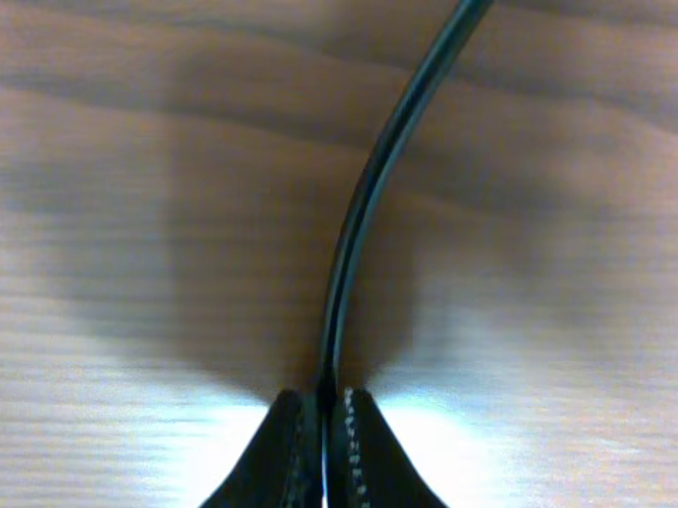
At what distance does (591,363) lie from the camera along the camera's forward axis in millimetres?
96

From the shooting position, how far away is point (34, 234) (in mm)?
86

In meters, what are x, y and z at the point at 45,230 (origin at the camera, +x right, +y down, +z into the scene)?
(-0.056, -0.004, 0.086)

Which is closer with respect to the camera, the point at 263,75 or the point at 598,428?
the point at 263,75

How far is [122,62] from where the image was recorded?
3.08 inches

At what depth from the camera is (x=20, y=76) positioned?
78 millimetres

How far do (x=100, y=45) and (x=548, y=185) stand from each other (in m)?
0.083

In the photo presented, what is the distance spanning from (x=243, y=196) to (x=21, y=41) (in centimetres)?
4.6

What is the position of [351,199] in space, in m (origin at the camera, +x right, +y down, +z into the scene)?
(0.002, -0.010, 0.085)

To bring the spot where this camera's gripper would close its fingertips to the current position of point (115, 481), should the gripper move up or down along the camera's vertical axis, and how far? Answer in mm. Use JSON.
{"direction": "down", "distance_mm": 18}

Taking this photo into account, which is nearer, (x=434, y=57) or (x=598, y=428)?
(x=434, y=57)

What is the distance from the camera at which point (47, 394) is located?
0.315ft

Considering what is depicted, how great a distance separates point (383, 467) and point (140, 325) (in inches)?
2.22

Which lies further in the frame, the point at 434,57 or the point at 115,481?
the point at 115,481

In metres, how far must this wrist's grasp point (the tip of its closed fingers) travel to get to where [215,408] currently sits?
0.023

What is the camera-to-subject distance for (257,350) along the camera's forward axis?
94mm

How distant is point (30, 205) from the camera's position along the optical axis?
0.085 metres

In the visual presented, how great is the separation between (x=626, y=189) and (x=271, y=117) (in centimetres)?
6.6

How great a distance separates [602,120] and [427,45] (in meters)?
0.034

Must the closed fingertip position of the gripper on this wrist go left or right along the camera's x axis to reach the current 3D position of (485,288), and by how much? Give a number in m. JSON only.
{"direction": "right", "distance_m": 0.032}

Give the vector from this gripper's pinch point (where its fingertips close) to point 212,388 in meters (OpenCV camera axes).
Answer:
(-0.023, -0.005, 0.001)

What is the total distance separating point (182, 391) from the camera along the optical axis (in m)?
0.096

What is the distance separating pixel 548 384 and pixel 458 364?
0.79 inches

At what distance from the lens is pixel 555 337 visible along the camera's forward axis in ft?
0.309

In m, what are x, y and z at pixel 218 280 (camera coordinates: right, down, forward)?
(-0.024, 0.005, 0.089)
